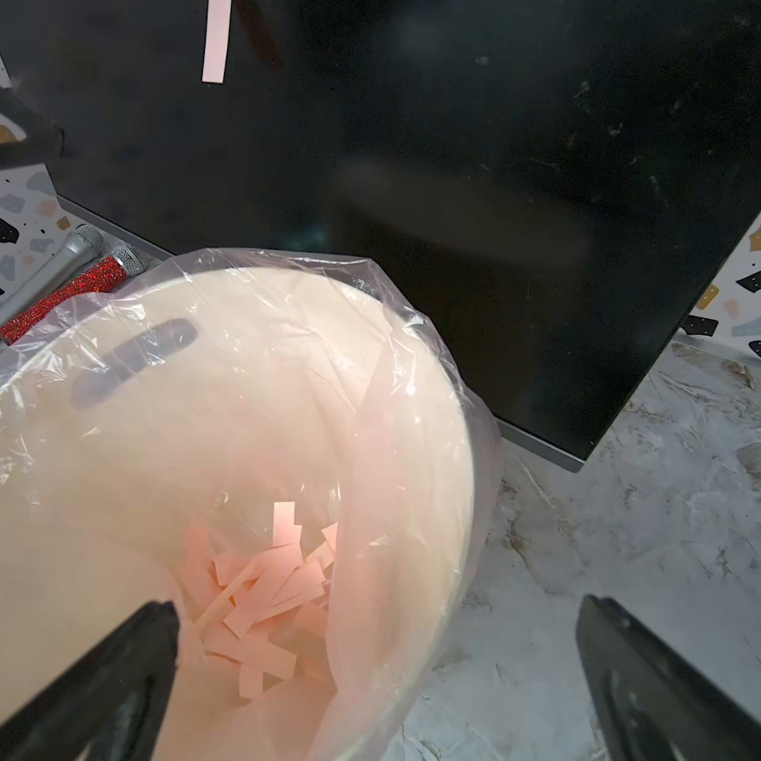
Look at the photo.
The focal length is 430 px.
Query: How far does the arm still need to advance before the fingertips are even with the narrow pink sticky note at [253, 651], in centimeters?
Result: 14.5 centimeters
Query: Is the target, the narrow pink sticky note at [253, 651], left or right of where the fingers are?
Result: left
